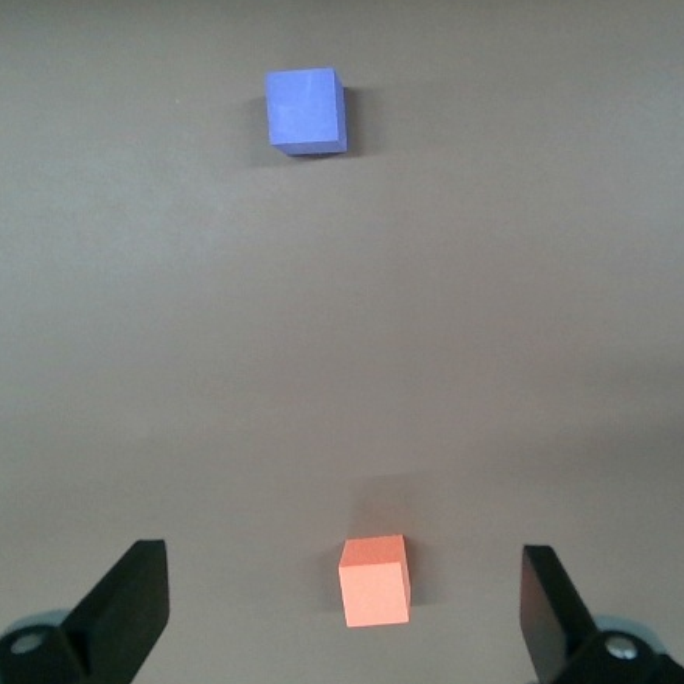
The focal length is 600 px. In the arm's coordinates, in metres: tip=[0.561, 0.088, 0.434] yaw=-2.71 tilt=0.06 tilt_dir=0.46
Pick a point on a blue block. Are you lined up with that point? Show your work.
Blue block: pixel (308, 125)
Going straight down, the gripper lands at: (402, 345)
Error right in the picture ≈ -0.075 m
Error up in the picture ≈ 0.199 m
Picture right, in the arm's axes = (cos(yaw), sin(yaw)) = (cos(-2.71), sin(-2.71)) = (-0.908, -0.418)
Picture up, in the arm's axes = (-sin(yaw), cos(yaw)) = (0.418, -0.908)
Move = error right · picture right + error up · picture up = -0.075 · (-0.908, -0.418) + 0.199 · (0.418, -0.908) = (0.151, -0.149) m
Goal = tip + move = (0.561, 0.088) + (0.151, -0.149) = (0.712, -0.061) m
Distance to move = √(0.151² + (-0.149)²) = 0.212 m
Lined up (within 0.02 m)? 0.212 ≥ 0.02, so no
